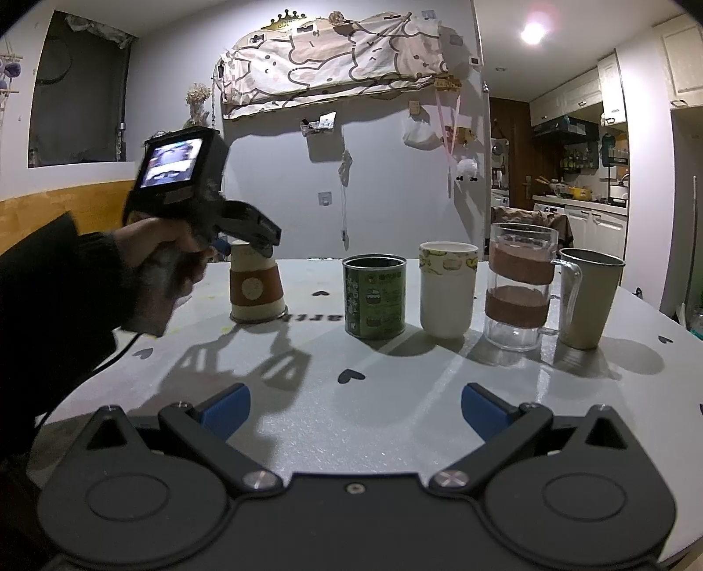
Query: gripper aperture needed for the green tin can?
Result: In reality, the green tin can is 0.068 meters wide.
Query: How wide should I open the fingers to get around the white cup at pixel (448,290)?
Result: The breadth of the white cup at pixel (448,290) is about 0.058 meters.
Query: how far the white cup at pixel (448,290) from the metal cup at pixel (589,299)
Result: Measured point to point, the white cup at pixel (448,290) and the metal cup at pixel (589,299) are 0.154 meters apart.
